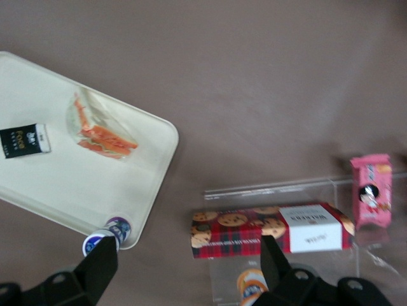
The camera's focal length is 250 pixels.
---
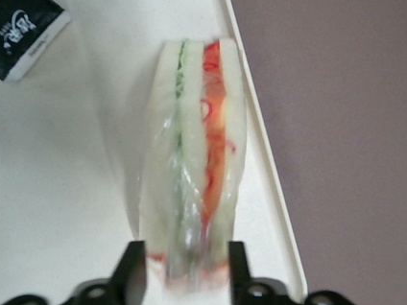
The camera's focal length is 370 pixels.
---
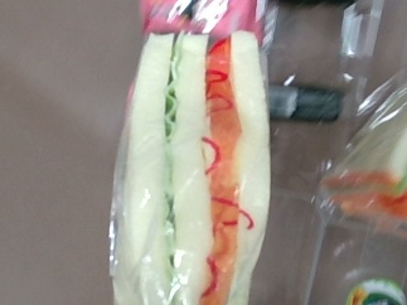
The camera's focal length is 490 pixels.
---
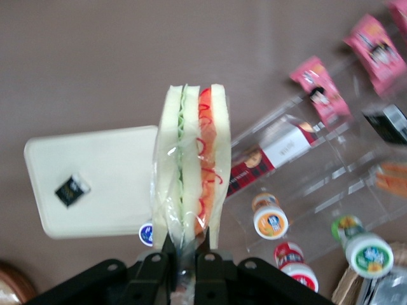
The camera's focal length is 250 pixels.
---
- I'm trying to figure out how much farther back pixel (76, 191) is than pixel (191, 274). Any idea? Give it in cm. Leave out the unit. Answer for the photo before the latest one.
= 47.1
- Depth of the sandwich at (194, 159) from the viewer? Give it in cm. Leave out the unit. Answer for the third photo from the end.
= 17.5
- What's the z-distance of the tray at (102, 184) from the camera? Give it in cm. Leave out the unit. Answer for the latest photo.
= 62.0
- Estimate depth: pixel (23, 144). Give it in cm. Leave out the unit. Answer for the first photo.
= 44.2
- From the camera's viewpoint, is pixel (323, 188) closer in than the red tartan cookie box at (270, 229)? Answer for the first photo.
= No.
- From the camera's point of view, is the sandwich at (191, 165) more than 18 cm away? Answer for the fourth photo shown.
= No.
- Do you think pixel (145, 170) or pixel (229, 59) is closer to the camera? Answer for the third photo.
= pixel (145, 170)
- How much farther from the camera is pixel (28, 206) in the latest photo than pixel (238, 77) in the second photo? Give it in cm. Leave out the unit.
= 45.2
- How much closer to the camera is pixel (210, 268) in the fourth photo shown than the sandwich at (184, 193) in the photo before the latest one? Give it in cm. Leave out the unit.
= 3.5
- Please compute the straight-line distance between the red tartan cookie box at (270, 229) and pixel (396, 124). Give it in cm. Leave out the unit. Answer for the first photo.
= 31.2
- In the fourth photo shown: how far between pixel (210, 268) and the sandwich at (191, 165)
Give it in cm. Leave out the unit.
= 5.4
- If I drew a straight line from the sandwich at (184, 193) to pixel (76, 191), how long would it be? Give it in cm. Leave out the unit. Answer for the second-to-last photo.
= 48.9
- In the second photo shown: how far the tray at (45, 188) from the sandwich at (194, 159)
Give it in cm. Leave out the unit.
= 12.5
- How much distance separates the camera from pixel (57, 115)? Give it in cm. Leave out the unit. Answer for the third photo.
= 58.3
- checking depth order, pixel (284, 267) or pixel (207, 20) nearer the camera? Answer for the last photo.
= pixel (284, 267)
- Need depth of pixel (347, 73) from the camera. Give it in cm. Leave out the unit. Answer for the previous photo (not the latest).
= 52.3
